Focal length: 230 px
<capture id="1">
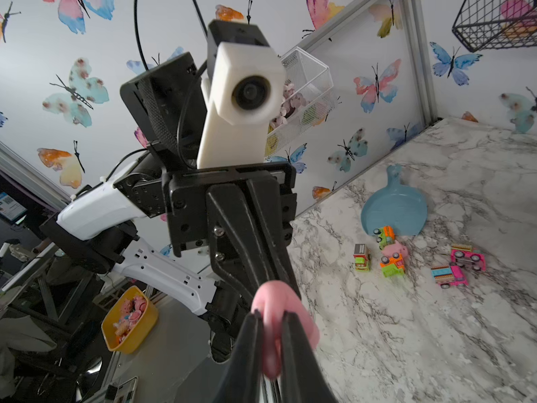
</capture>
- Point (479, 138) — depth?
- Its depth is about 58 cm.
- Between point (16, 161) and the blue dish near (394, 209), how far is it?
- I get 96 cm.
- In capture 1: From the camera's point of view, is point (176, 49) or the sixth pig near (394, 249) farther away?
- Point (176, 49) is the more distant one.
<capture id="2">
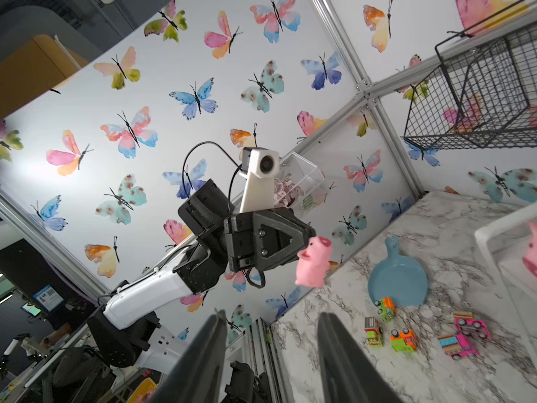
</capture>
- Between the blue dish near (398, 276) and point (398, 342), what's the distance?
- That's roughly 18 cm.
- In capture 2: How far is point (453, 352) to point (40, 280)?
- Approximately 109 cm.
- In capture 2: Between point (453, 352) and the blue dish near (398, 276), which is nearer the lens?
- It looks like point (453, 352) is nearer.
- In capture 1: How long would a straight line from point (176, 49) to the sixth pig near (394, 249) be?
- The distance is about 67 cm.
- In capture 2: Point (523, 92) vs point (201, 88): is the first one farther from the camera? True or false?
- False.
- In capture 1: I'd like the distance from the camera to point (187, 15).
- About 53 cm.
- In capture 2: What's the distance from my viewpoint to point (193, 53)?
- The camera is 68 cm from point (193, 53).
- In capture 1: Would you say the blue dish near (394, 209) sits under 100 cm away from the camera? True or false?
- True.
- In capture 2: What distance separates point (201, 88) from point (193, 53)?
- ~9 cm
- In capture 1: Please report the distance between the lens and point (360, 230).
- The camera is 59 cm from point (360, 230).
